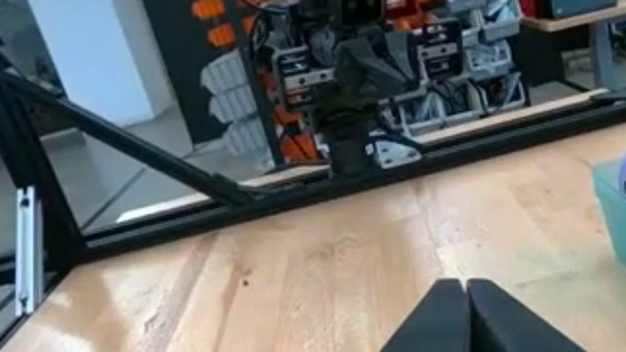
The spot at (x=218, y=337): more than 29 centimetres from the lens or not?
A: No B: Yes
B: Yes
How far is the spot at (x=245, y=317) from where the picture was taken?
A: 55 centimetres B: 28 centimetres
A: 55 centimetres
Is the camera closer to the spot at (x=22, y=6) than to the spot at (x=593, y=41)?
A: No B: Yes
A: No
Please tell me the depth of the spot at (x=485, y=51) as seen from the camera.
A: 276 centimetres B: 61 centimetres C: 130 centimetres
A: 276 centimetres
I'm trying to figure out how much farther back the spot at (x=127, y=12) is than the spot at (x=117, y=226). Any idea?
A: 239 centimetres B: 448 centimetres C: 838 centimetres D: 128 centimetres
B: 448 centimetres
